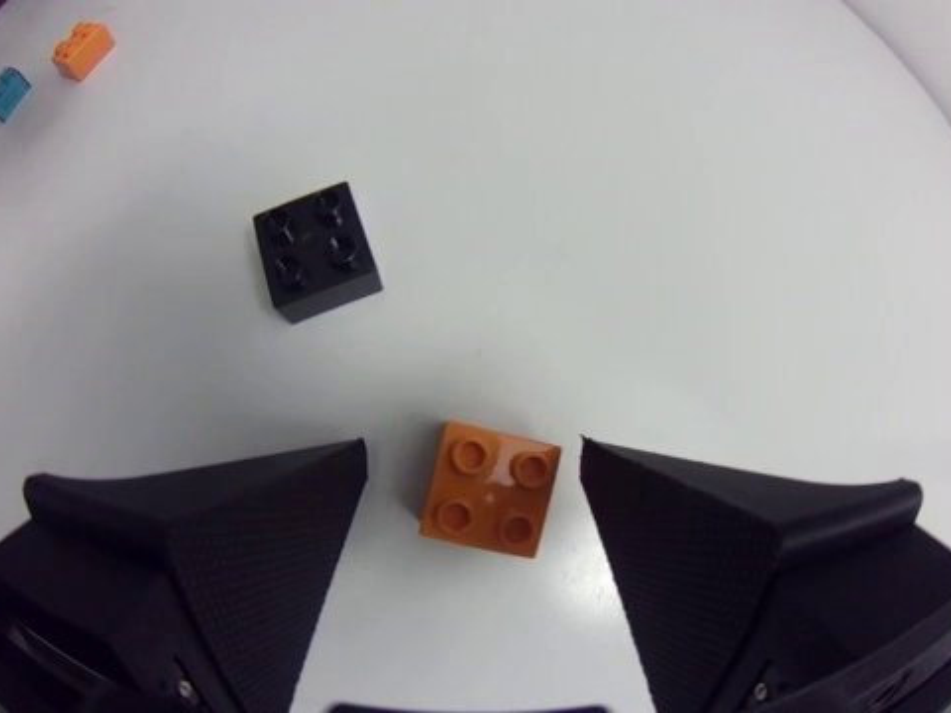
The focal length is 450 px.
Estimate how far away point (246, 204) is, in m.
0.141
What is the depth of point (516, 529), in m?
0.108
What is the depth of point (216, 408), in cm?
12.4
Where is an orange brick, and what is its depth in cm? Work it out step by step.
Position in the image: (486, 504)
Edge pixels: (432, 477), (548, 505)
Size in the image = √((548 - 432)² + (505 - 477)²) = 119 px
Real size ≈ 3.1 cm
Depth = focal length × real size / size in the image = 450 × 3.1 / 119 = 11.7 cm
